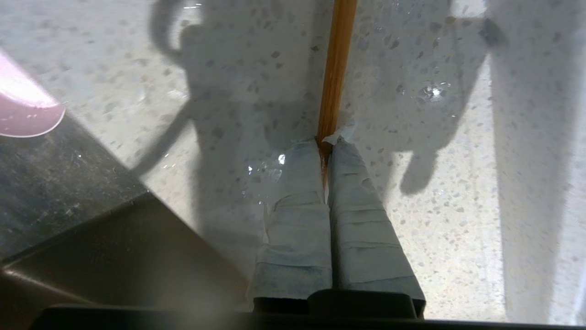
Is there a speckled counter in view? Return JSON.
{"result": true}
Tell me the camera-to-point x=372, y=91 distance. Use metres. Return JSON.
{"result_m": 0.119}
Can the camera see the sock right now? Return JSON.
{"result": false}
